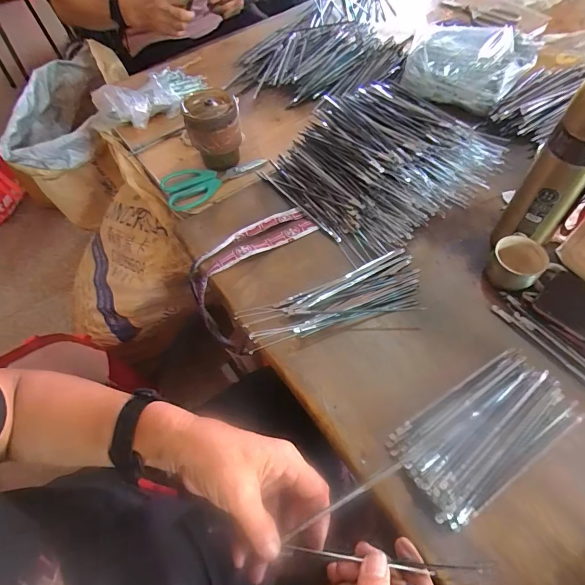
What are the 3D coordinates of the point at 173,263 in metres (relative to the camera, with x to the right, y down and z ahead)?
(-0.232, -0.057, 0.735)

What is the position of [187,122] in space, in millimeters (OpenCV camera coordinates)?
(-163, -263, 584)

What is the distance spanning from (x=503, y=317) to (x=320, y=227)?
279 millimetres

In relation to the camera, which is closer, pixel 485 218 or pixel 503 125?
pixel 485 218

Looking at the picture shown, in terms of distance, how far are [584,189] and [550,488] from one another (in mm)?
324

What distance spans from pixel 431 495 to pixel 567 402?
0.190 meters

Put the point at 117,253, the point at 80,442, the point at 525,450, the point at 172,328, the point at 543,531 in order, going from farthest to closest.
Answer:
the point at 172,328
the point at 117,253
the point at 525,450
the point at 543,531
the point at 80,442

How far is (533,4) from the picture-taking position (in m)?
1.073

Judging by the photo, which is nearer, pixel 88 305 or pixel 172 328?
pixel 88 305

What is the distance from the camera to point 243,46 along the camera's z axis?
893mm

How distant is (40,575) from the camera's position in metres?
0.238

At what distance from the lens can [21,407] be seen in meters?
0.319

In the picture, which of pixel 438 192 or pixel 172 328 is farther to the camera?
pixel 172 328

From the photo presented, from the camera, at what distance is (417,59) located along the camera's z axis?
709mm

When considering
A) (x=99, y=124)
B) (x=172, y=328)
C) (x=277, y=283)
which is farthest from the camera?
(x=172, y=328)

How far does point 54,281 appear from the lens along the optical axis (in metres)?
1.273

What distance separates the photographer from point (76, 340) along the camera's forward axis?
2.791 ft

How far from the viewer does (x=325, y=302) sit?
0.492 meters

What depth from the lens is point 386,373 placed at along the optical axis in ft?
1.509

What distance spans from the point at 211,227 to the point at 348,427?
36.2 centimetres

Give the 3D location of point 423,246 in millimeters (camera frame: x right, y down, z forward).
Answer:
(189, -66, 542)

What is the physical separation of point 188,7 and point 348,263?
687mm

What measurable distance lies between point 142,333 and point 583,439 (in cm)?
82.3
